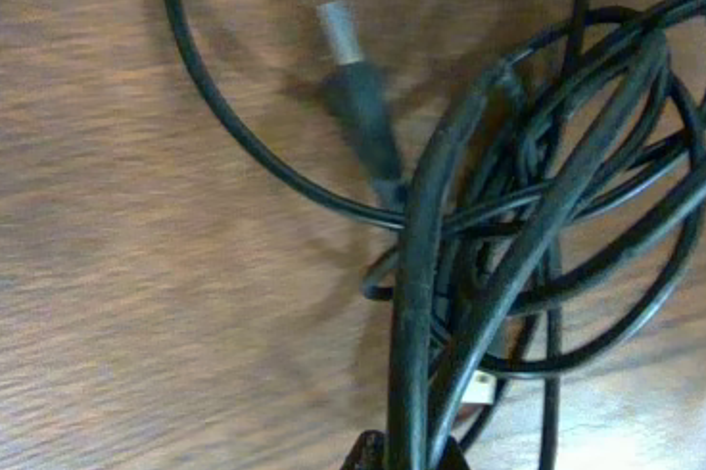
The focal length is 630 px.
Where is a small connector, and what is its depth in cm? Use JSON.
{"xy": [353, 91], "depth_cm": 14.1}
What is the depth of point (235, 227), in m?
0.14
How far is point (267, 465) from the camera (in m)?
0.15
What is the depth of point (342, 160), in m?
0.14
